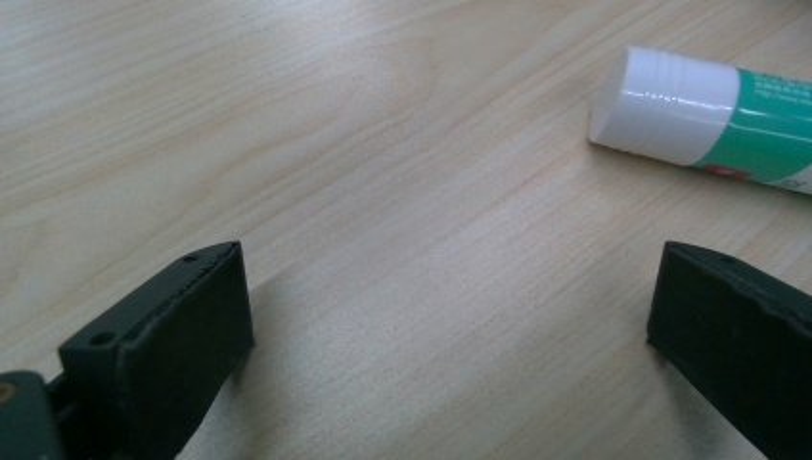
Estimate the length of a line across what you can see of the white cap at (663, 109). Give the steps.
Physical span ≈ 2.5 cm
Edges: (652, 155), (677, 55)
Span in pixels = √((677 - 652)² + (155 - 55)²) = 103 px
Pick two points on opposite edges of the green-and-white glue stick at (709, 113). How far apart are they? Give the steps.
Physical span ≈ 2.5 cm
Edges: (698, 164), (721, 64)
Span in pixels = √((721 - 698)² + (164 - 64)²) = 103 px
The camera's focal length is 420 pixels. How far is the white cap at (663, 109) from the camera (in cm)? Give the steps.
Depth = focal length · physical span / span in pixels = 420 · 2.5 / 103 = 10.2 cm
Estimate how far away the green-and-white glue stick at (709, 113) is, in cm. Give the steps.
Depth = focal length · physical span / span in pixels = 420 · 2.5 / 103 = 10.2 cm
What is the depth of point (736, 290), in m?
0.066
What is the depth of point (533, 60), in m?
0.139
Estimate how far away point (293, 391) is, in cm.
9.4
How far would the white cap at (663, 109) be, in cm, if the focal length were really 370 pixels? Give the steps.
Depth = focal length · physical span / span in pixels = 370 · 2.5 / 103 = 9.0 cm
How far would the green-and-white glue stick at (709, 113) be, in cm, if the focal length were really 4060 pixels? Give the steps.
Depth = focal length · physical span / span in pixels = 4060 · 2.5 / 103 = 98.5 cm
